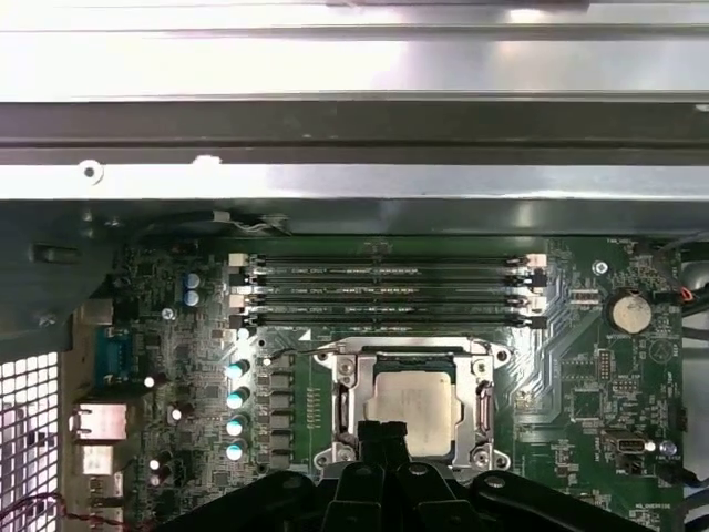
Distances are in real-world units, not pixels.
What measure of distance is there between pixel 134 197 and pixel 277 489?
0.238 feet

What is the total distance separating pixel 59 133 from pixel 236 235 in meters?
0.140

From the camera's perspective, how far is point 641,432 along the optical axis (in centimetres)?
22.9

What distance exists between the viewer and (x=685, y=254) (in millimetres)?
244

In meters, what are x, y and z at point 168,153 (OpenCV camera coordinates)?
(-0.035, -0.023, 0.084)

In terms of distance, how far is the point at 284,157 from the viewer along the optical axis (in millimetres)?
84

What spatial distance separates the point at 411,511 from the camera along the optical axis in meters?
0.099

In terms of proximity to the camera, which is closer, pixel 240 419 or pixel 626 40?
pixel 240 419

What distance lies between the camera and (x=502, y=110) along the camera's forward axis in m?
0.083

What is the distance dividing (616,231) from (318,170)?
0.633 ft

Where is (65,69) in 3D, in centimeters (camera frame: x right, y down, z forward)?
(-17.0, -12.0, 25.9)

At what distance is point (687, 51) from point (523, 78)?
3.77 inches

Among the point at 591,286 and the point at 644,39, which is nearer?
the point at 591,286

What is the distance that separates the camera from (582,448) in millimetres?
229

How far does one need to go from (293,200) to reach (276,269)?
145 millimetres

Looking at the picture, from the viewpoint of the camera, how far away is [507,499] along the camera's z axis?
101mm

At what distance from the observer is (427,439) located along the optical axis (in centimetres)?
22.2

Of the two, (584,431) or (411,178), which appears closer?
(411,178)

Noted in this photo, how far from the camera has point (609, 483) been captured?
22.9cm

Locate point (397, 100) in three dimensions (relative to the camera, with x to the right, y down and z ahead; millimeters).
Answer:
(9, -32, 83)

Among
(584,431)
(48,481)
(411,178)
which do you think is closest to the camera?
(411,178)

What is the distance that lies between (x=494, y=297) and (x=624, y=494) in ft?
0.410

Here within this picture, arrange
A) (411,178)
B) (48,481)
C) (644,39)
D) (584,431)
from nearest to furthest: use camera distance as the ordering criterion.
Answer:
(411,178), (48,481), (584,431), (644,39)
